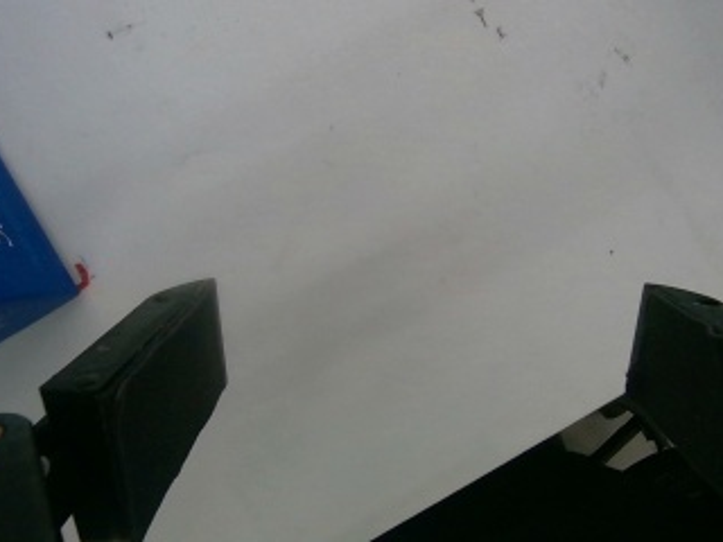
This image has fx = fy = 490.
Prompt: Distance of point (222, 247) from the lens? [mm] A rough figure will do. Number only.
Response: 192

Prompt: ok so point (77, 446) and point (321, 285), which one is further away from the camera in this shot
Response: point (321, 285)

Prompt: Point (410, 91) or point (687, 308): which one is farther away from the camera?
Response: point (410, 91)

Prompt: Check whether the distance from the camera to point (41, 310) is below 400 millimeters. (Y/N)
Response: Y

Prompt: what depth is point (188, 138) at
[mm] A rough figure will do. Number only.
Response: 191

